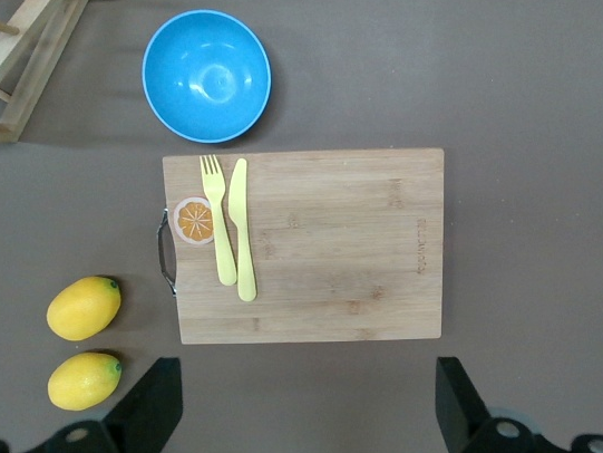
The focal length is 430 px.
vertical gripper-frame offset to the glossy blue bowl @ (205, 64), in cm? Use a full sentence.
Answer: Viewed through the wrist-mounted camera, the glossy blue bowl is displaced vertically from the gripper's boresight by 18.9 cm up.
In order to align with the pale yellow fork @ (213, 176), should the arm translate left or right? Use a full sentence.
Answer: Relative to my fingers, the pale yellow fork is on my left.
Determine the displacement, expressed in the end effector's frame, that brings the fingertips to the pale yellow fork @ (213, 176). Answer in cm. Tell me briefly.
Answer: You'd move 13.4 cm left, 6.3 cm up and 34.7 cm forward.
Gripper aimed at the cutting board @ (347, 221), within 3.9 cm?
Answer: Yes
